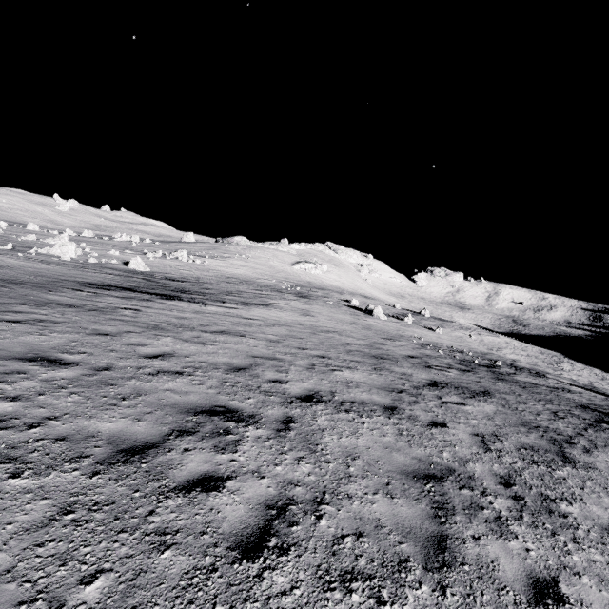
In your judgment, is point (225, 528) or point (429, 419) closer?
point (225, 528)

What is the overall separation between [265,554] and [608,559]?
188 inches

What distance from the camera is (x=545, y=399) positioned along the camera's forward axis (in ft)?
40.9

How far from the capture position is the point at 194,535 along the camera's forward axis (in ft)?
10.4

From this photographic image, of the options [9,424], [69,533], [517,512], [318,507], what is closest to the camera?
[69,533]

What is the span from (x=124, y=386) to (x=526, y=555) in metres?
6.91

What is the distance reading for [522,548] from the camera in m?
4.00

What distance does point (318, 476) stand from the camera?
4566 millimetres

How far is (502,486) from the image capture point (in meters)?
5.38

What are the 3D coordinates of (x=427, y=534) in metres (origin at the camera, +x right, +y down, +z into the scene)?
(1.57, 2.94, 3.89)

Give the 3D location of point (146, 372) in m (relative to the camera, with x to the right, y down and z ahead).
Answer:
(-3.56, 1.53, 6.84)

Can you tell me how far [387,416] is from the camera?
7.33 m

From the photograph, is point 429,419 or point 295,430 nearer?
point 295,430

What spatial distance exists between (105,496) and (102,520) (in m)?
0.35

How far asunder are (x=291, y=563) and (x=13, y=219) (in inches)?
3696

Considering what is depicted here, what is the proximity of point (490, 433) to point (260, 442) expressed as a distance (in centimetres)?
606

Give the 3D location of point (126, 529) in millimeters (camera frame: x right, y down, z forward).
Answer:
(-1807, 2279, 3084)

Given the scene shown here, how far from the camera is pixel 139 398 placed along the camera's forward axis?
5672 millimetres

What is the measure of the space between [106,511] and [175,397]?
2.83 meters

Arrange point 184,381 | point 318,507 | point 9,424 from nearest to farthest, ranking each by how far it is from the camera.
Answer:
point 318,507
point 9,424
point 184,381

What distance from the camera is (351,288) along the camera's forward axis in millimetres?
74625

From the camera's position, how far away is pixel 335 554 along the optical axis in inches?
131
